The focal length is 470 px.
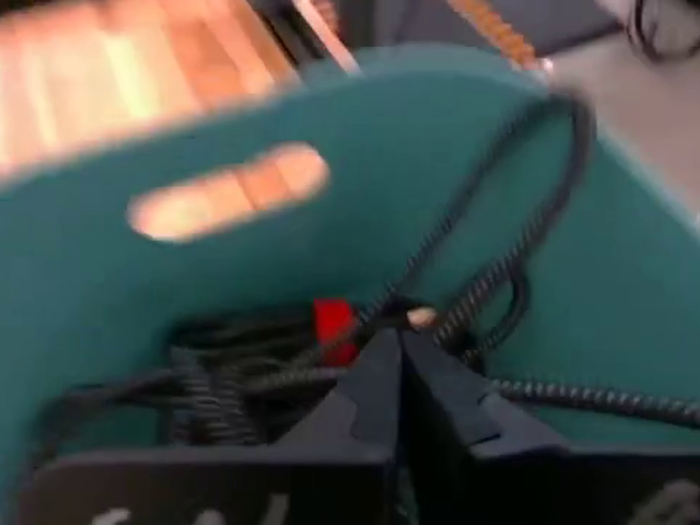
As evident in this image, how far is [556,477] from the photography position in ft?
0.130

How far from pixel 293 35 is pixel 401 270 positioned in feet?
0.813

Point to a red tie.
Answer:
(330, 321)

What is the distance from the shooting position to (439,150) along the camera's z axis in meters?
0.165

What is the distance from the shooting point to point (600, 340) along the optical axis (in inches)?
5.80

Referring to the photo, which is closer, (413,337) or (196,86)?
(413,337)

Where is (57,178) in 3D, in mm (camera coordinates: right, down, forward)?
(-76, -22, 124)

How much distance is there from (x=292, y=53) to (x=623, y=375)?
0.314 meters

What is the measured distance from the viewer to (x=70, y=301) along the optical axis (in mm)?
141

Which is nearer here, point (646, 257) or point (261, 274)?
point (646, 257)

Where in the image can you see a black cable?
(455, 315)

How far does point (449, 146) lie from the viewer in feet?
0.540

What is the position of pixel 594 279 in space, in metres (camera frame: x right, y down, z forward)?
(0.076, 0.005, 0.145)

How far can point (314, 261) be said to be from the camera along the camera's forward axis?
0.597ft

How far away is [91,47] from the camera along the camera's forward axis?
14.64 inches

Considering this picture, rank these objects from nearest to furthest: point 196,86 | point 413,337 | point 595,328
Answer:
point 413,337, point 595,328, point 196,86

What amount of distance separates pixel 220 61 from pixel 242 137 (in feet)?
0.837

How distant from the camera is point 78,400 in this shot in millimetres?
141

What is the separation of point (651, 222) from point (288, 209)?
0.358 feet
